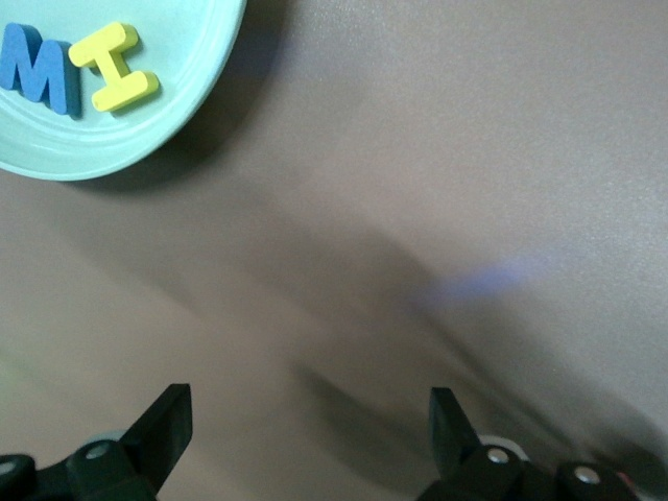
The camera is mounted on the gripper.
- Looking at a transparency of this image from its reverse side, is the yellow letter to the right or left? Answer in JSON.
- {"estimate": "right"}
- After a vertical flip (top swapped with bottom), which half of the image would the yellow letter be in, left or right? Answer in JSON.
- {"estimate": "left"}
